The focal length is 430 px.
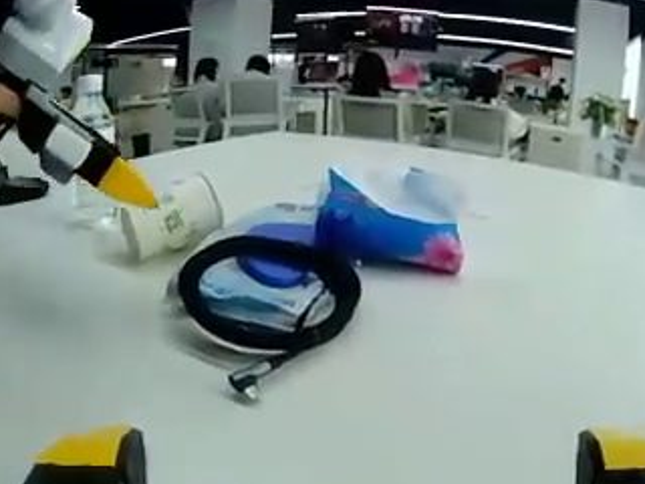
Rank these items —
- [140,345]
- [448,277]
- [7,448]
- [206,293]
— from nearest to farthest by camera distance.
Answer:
[7,448] < [140,345] < [206,293] < [448,277]

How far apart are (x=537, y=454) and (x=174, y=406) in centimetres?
19.1

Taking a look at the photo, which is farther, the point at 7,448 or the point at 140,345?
the point at 140,345

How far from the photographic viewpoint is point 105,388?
21.8cm

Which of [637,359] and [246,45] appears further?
[246,45]

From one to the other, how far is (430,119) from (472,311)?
8.261 ft

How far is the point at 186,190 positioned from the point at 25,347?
21.5cm

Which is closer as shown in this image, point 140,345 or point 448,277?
point 140,345

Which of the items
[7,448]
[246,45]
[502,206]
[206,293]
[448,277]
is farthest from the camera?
[246,45]

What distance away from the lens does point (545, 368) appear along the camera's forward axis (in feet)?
0.77

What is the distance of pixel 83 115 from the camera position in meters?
0.43

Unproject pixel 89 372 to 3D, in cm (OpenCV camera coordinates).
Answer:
(-14.8, 8.1, 23.1)

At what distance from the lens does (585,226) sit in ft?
1.65

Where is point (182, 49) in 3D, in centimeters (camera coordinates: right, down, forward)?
(-177.7, -240.2, 474.2)

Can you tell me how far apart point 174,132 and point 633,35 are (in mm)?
4615

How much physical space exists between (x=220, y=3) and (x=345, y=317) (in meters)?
4.98

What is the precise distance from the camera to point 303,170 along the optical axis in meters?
0.80

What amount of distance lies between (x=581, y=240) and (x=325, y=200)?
1.051ft

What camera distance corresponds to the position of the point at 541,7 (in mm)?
4041

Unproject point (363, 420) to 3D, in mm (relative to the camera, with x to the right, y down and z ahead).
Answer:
(21, 92, 205)

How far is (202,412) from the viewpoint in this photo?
20.8 cm

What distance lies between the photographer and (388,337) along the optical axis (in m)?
0.28

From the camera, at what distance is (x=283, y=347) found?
0.26 m
